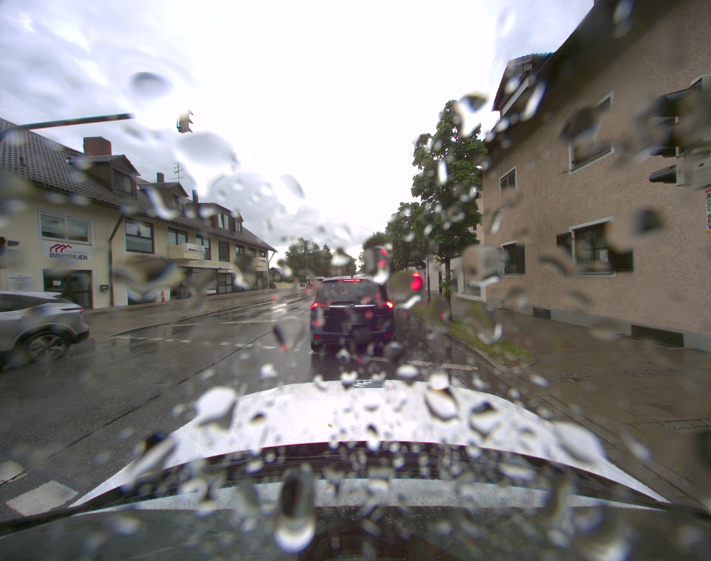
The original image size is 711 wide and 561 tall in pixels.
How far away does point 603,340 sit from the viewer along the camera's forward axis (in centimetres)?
559

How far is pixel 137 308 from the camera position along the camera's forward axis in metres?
16.3

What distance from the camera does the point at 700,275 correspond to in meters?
4.55

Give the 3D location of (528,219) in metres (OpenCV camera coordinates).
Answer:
(6.31, -2.17, 9.56)

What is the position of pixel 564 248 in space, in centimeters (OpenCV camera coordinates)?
(621, -93, 778)

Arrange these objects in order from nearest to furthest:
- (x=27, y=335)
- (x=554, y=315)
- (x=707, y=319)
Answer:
(x=707, y=319) < (x=27, y=335) < (x=554, y=315)

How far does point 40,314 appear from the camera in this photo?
222 inches

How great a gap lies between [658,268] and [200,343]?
34.0ft

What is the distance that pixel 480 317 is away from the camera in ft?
32.0

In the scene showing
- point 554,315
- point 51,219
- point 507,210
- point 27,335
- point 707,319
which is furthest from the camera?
point 51,219

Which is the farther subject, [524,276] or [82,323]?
[524,276]

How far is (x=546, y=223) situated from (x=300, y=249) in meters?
53.2

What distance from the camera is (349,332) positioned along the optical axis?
5.07 meters

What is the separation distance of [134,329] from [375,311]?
33.2 feet

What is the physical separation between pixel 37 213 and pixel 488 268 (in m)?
21.3

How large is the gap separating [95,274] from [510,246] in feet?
69.7

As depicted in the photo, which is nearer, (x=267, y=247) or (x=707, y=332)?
(x=707, y=332)

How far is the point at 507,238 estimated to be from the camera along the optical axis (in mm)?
11072

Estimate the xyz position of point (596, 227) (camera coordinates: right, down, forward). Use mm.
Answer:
(6251, -1364, 6777)

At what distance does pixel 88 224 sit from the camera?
14827 mm

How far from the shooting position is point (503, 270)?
11.6 m

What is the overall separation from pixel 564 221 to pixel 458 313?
4.77 meters

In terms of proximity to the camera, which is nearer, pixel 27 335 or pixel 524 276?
pixel 27 335
